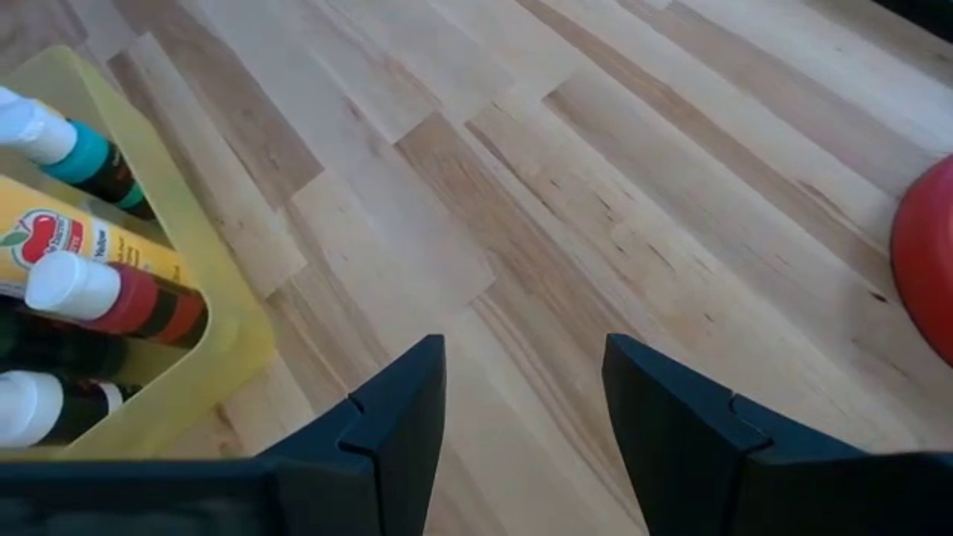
1. If this photo were mirrored left to right, would the cap located at (75, 285) end up on the left half?
no
2. If this image were split down the middle into two tiles, which tile would lack the larger yellowish bottle located at (45, 225), left or right?
right
